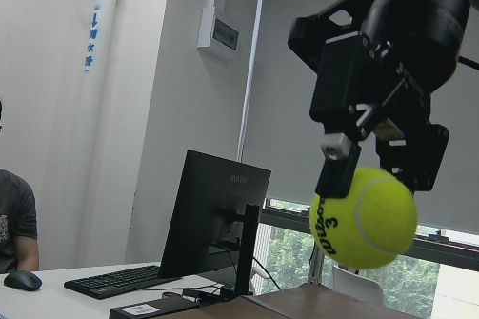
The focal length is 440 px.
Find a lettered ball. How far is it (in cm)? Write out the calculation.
Location: (362, 229)
Endpoints: (321, 249), (409, 192)
Apparent size = sqrt((409 - 321)^2 + (249 - 192)^2) = 105 px
Physical size ≈ 6.5 cm
Depth = focal length * physical size / apparent size = 440 * 6.5 / 105 = 27.2 cm
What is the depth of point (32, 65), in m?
2.553
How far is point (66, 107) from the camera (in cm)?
270.4
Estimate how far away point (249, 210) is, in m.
1.238
